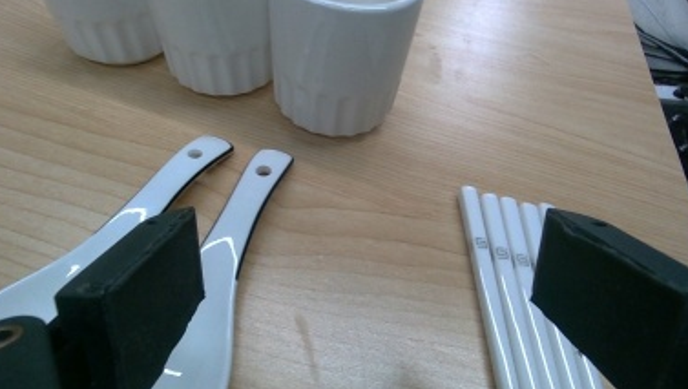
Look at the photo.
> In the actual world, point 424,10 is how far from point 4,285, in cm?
Roughly 28.5 cm in a straight line.
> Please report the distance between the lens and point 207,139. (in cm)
The depth is 17.9 cm.
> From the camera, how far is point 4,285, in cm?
The depth is 13.6 cm.
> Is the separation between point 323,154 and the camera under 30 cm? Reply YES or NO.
YES
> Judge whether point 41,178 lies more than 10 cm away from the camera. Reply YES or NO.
YES
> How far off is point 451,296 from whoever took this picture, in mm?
The depth is 154 mm.
